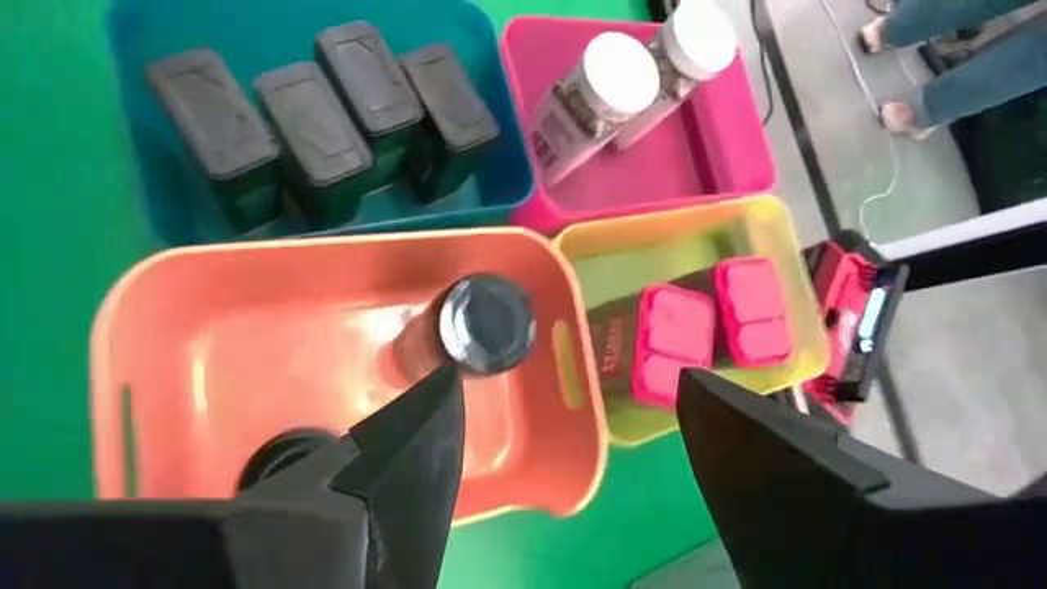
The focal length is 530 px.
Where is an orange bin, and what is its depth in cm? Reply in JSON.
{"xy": [198, 354], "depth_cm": 27.4}
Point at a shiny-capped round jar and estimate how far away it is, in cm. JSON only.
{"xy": [488, 321], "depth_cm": 22.7}
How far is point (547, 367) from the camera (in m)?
0.303
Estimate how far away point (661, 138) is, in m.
0.421
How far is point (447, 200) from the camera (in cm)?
34.3
